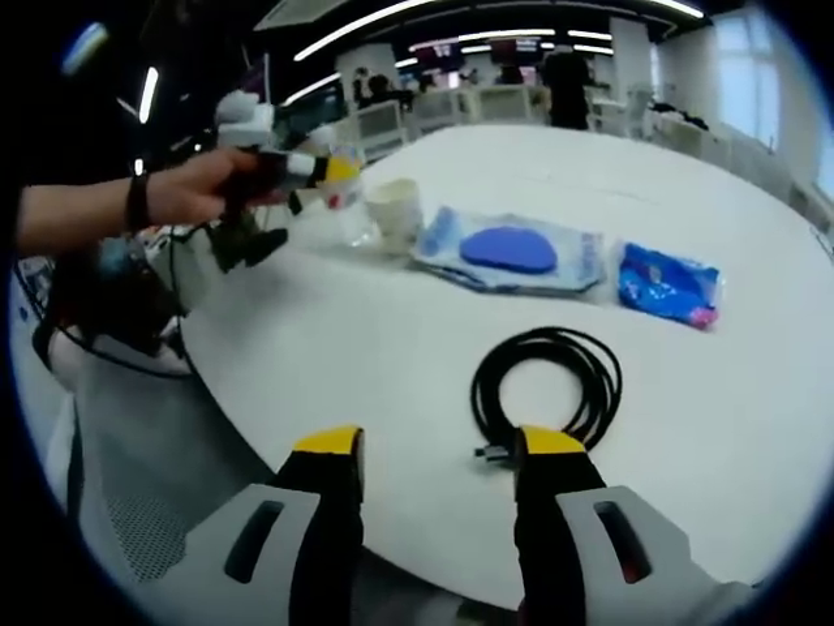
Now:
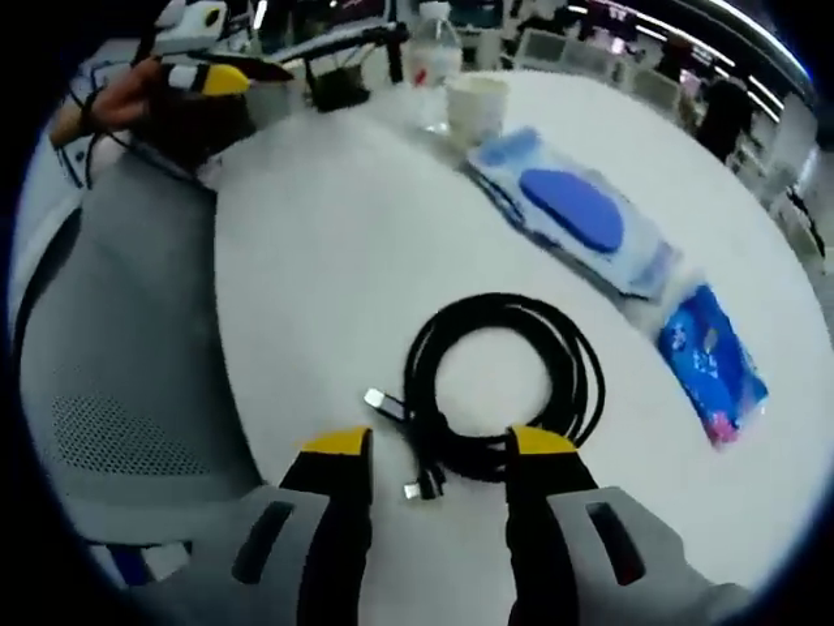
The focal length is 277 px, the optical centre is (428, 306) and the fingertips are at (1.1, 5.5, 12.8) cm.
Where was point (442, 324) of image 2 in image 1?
[484, 379]
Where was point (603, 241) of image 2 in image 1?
[544, 264]
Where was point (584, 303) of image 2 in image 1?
[559, 312]
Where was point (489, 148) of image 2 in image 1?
[423, 239]
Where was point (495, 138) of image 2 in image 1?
[424, 229]
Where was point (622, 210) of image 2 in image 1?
[543, 232]
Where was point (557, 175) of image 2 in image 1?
[482, 234]
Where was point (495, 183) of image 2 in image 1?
[446, 266]
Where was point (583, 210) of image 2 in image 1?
[516, 250]
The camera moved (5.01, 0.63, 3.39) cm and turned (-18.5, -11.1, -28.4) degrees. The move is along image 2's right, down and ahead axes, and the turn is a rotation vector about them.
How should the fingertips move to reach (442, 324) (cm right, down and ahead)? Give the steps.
Match in image 1: (484, 379)
Lens distortion: small
Without the rotation = (484, 379) rotated by (18.5, 11.1, 28.4) degrees = (516, 323)
Parallax in x = 516 − 442 = 74 px
Pixels from centre = 516 − 428 = 88 px
Depth = (focal length × move right − pixels from centre × move ahead) / parallax = (277 × 5.01 − 88 × 3.39) / 74 = (1387.77 − 298.32) / 74 = 1089.45 / 74 = 14.7 cm
Right of the camera = (x − centre x) × depth / focal length = (442 − 428) × 14.7 / 277 = 0.7 cm
Down from the camera = (y − centre y) × depth / focal length = (324 − 306) × 14.7 / 277 = 1.0 cm
Offset = (right, down, depth) − fingertips = (0.7, 1.0, 14.7) − (1.1, 5.5, 12.8) = (-0.4, -4.5, 1.9) cm
Between the fingers? no
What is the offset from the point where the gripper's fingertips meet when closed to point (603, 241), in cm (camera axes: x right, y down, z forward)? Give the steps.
Match in image 1: (544, 264)
Lens distortion: too large to triangulate
Depth ≈ 17.9 cm
Right of the camera ≈ 13.6 cm
Down from the camera ≈ -5.0 cm
Offset = (right, down, depth) − fingertips = (13.6, -5.0, 17.9) − (1.1, 5.5, 12.8) = (12.5, -10.5, 5.1) cm
Between the fingers? no
